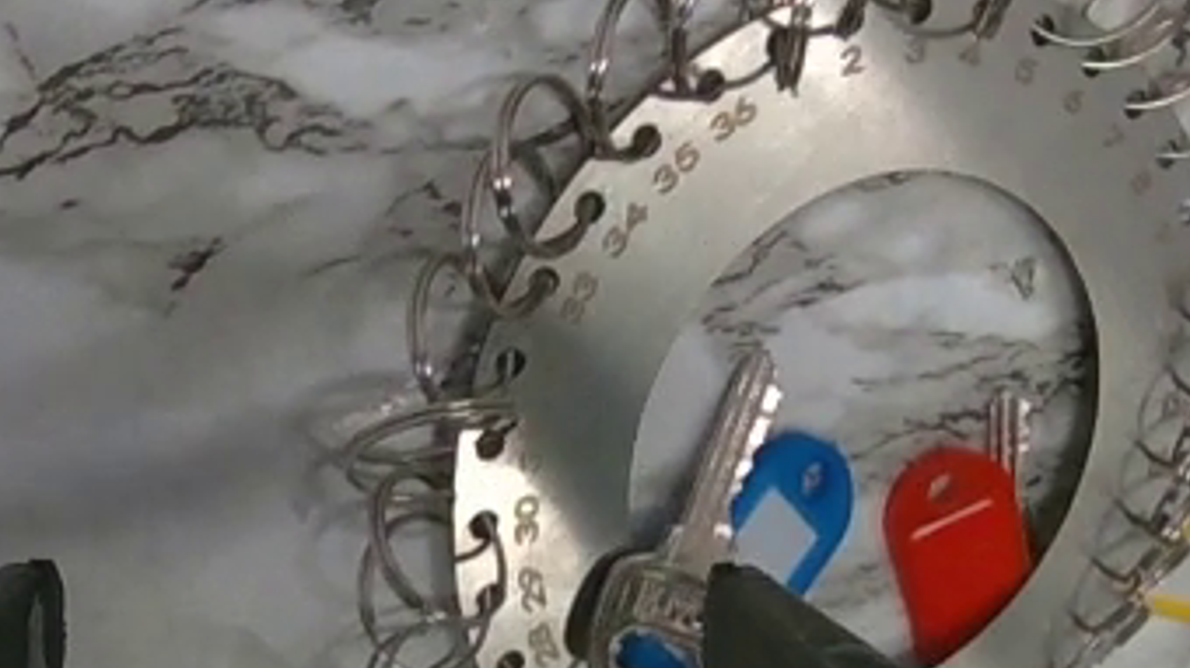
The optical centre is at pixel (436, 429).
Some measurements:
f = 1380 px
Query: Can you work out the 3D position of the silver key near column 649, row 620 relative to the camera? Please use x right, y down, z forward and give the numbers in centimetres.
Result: (3.1, 2.8, 20.3)
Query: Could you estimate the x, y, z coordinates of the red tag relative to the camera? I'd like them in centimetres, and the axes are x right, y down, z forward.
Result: (8.6, 2.0, 22.5)
